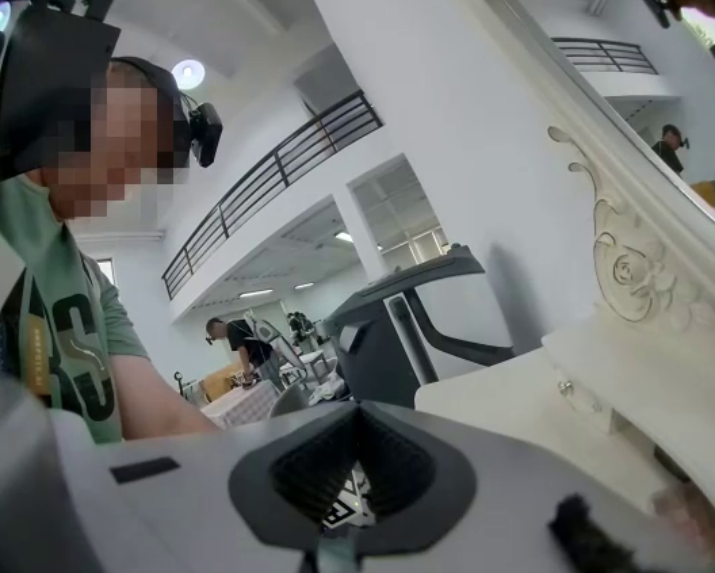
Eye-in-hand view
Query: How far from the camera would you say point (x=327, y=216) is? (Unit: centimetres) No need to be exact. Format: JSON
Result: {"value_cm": 355}
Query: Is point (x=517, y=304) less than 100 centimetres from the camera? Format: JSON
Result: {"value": true}
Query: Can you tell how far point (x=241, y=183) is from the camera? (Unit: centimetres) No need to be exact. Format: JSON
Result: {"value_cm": 318}
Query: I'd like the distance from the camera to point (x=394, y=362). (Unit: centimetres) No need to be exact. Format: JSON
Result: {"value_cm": 67}
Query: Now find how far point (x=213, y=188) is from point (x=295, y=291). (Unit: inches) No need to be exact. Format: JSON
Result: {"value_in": 134}
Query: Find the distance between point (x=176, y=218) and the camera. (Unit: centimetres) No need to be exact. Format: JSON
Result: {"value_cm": 374}
